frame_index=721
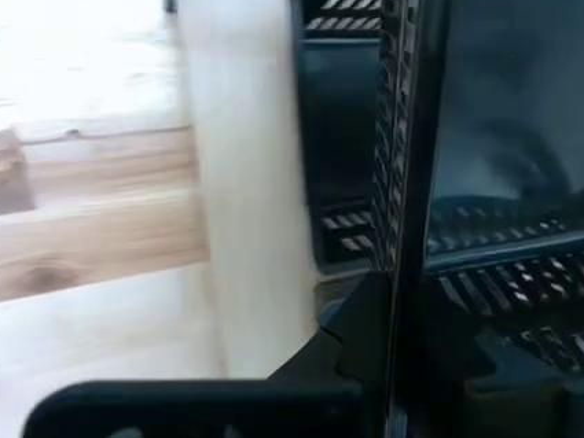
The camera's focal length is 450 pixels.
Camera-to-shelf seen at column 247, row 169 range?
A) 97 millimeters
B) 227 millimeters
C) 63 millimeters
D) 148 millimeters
B
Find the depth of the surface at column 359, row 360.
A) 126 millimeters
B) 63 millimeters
B
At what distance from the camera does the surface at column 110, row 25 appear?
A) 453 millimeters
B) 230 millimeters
B
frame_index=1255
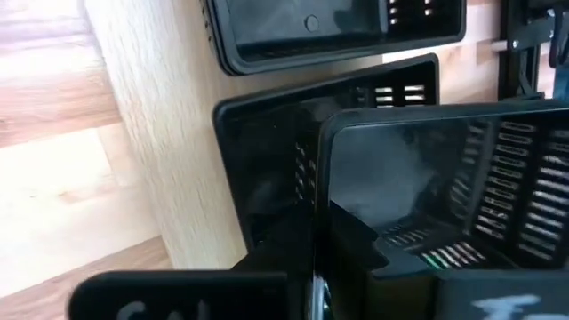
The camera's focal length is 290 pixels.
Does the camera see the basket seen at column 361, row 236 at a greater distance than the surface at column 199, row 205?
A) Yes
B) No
B
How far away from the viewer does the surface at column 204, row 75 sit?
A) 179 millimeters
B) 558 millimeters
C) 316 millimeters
A
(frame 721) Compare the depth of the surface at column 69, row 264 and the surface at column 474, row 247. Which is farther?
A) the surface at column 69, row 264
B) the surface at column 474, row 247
A
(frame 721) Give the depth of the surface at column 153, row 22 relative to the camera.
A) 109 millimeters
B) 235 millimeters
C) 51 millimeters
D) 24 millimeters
B
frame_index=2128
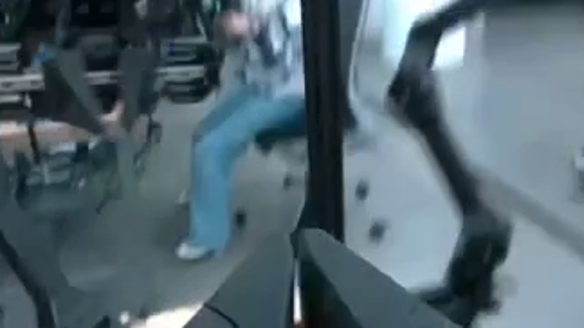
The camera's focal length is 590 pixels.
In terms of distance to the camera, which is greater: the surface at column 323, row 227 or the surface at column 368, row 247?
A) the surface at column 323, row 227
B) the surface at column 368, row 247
B
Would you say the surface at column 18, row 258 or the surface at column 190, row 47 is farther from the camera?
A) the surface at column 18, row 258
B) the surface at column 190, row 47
A
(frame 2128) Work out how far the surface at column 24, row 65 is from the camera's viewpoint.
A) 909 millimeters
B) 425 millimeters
B
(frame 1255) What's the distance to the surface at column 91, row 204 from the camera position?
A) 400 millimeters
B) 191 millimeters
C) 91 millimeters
B
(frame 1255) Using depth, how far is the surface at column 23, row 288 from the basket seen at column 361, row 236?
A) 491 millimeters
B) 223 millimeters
B
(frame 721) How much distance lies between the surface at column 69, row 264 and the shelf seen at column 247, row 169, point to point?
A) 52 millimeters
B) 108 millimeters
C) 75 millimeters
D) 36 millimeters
B
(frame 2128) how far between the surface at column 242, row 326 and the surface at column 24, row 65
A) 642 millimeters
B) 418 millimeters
B
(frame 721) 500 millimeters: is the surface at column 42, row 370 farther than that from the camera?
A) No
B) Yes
A
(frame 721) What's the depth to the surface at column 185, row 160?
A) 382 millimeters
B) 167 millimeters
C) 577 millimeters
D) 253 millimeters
D
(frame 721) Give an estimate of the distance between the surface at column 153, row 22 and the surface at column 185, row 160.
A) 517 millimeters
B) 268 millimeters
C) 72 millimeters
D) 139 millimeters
C
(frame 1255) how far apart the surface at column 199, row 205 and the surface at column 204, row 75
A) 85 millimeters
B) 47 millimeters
A
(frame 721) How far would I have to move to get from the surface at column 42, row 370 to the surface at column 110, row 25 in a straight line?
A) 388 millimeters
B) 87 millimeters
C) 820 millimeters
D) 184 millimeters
D
